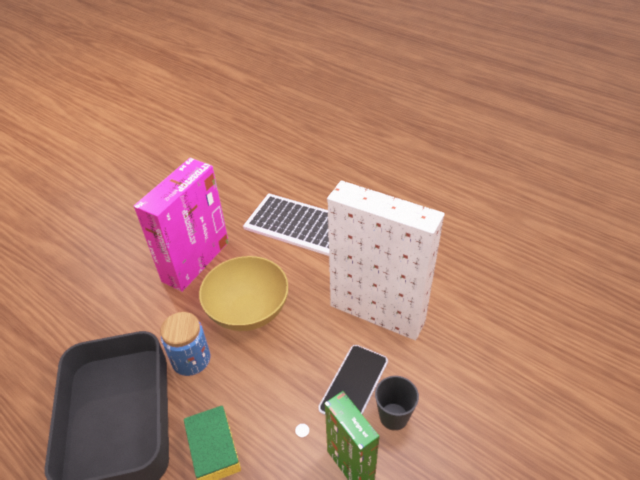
Compute the depth of the jar @ x=185, y=343 in camera coordinates. [millimeters] 1007 millimetres.
Kindly provide the distance between pixel x=157, y=134 and the cup @ x=396, y=401. [millimeters] 1087 millimetres.
Please tell me the depth of the bin @ x=110, y=411 as seen from the camera. [millimeters] 1030 millimetres.
For the log: distance between the bowl @ x=244, y=293 and the jar @ x=185, y=343 (millimeters)? 234 millimetres.
